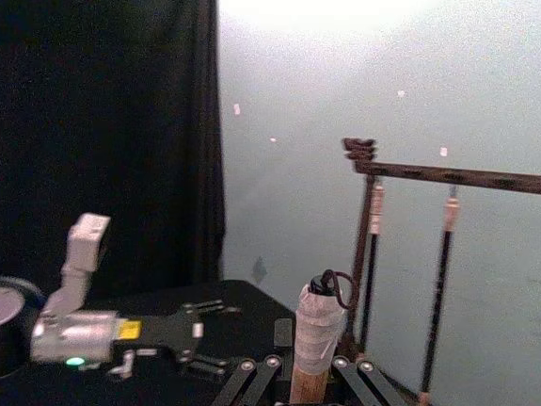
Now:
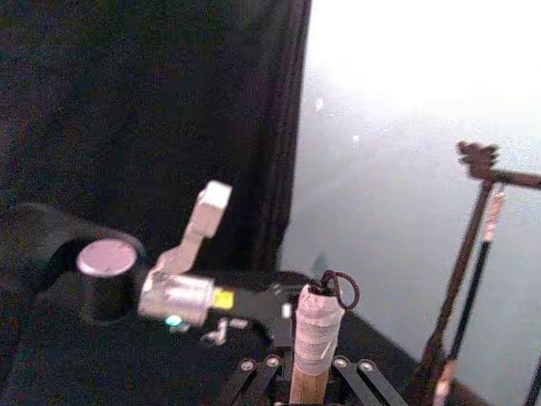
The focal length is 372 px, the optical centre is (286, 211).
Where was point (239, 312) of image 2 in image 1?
[146, 340]
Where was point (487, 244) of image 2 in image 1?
[376, 236]
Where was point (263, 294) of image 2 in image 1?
[173, 317]
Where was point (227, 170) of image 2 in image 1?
[152, 186]
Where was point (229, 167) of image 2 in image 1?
[153, 182]
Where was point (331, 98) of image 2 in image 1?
[247, 101]
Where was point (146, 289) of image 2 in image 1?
[37, 335]
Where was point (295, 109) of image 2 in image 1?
[215, 115]
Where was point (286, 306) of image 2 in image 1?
[197, 326]
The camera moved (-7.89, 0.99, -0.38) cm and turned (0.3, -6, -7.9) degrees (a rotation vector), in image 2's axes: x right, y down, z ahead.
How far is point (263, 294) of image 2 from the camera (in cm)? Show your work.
In image 1: (173, 317)
Lens distortion: small
Without the rotation = (173, 317) rotated by (-0.3, 6, 7.9) degrees = (201, 303)
Disparity in x = 201 − 263 = -62 px
Pixels from centre = 201 − 286 = -85 px
Depth = (focal length × move right − pixels from centre × move ahead) / disparity = (372 × (-7.89) − (-85) × (-0.38)) / (-62) = (-2935.08 − 32.3) / (-62) = -2967.38 / (-62) = 47.9 cm
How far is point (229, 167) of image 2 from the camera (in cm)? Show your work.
In image 1: (153, 182)
Lens distortion: small
Without the rotation = (153, 182) rotated by (-0.3, 6, 7.9) degrees = (200, 170)
Disparity in x = 200 − 229 = -29 px
Pixels from centre = 200 − 286 = -86 px
Depth = (focal length × move right − pixels from centre × move ahead) / disparity = (372 × (-7.89) − (-86) × (-0.38)) / (-29) = (-2935.08 − 32.68) / (-29) = -2967.76 / (-29) = 102.3 cm
